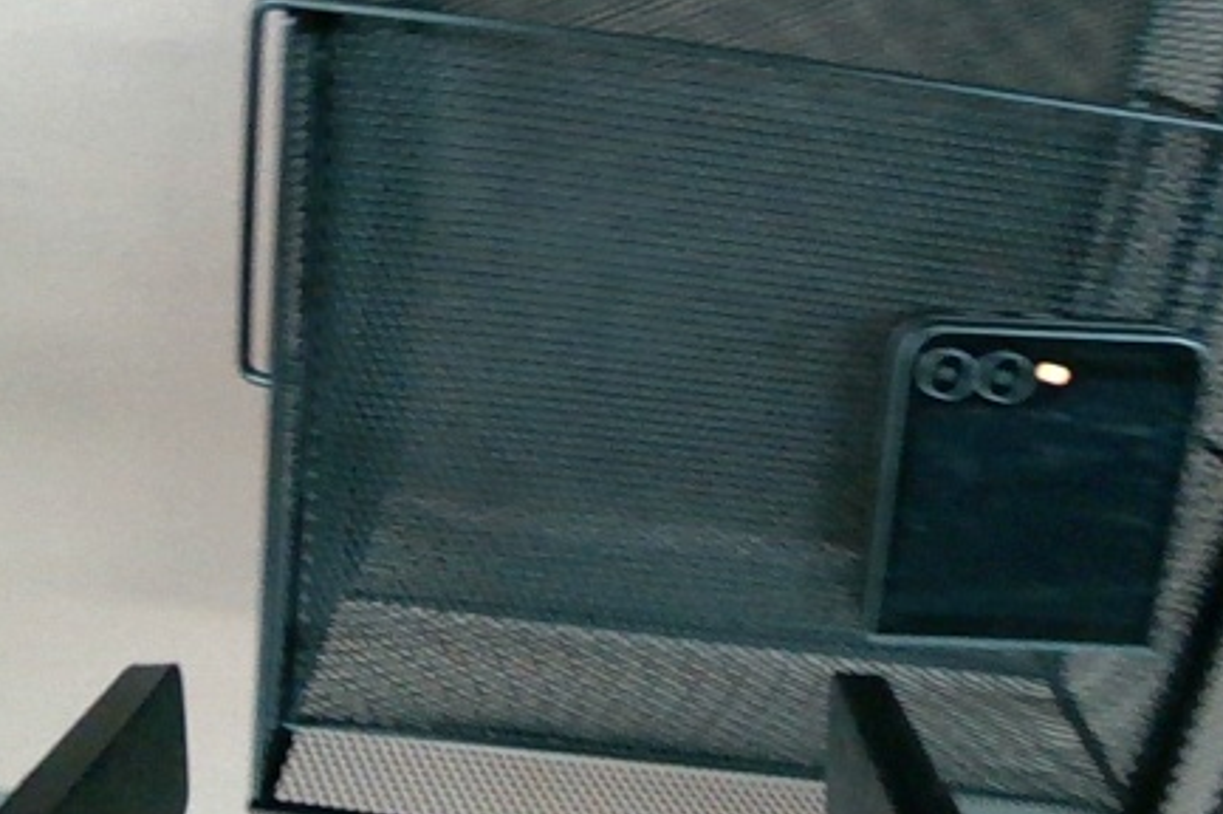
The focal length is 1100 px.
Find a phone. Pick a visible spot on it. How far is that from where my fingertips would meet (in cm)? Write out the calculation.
Where the fingertips would meet: pixel (517, 699), depth ≈ 16.4 cm
Phone: pixel (1037, 439), depth ≈ 25.5 cm
Ahead = object depth - fingertip depth = 25.5 - 16.4 = 9.1 cm
Right of the fingertips ≈ 11.6 cm
Down from the fingertips ≈ -2.7 cm
Total distance = √(ahead² + right² + down²) = √(9.1² + 11.6² + (-2.7)²) = 15.0 cm
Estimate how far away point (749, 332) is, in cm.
38.7
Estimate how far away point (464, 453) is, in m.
0.402
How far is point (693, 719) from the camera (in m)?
0.320
